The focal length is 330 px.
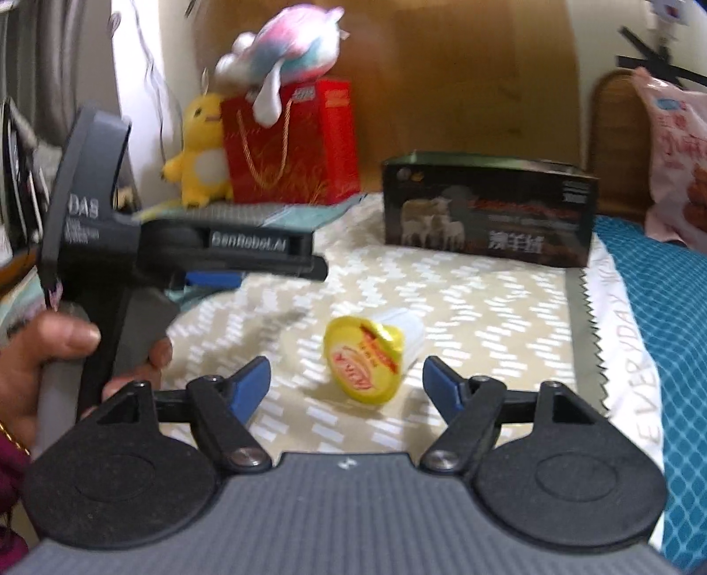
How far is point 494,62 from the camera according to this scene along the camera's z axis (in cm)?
31.7

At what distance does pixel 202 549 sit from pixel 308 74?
465 mm

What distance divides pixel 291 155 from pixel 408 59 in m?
0.22

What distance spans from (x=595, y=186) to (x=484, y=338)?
0.525ft

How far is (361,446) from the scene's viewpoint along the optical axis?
0.422 ft

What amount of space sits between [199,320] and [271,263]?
120 mm

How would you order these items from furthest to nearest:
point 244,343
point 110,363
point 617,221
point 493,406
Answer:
1. point 617,221
2. point 244,343
3. point 110,363
4. point 493,406

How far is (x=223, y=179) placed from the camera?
1.682 feet

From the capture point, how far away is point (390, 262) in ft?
0.90

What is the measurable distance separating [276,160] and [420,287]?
319 millimetres

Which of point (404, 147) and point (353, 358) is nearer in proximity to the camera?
point (353, 358)

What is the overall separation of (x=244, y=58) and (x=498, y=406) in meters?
0.49

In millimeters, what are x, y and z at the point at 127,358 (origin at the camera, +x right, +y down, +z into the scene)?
(-101, 33, 123)

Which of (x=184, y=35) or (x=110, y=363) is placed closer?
(x=110, y=363)

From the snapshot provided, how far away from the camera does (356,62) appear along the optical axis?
410 millimetres

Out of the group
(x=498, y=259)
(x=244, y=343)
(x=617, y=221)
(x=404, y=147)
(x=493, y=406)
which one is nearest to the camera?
(x=493, y=406)

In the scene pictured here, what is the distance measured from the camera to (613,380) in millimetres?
125

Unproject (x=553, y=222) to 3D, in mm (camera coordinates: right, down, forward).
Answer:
(166, -51, 225)

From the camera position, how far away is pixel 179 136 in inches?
25.76

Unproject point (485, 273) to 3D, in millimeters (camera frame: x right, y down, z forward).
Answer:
(108, -10, 241)

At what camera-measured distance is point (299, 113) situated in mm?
396

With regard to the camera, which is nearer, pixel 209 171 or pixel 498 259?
pixel 498 259

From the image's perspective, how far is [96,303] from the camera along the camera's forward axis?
0.12 meters
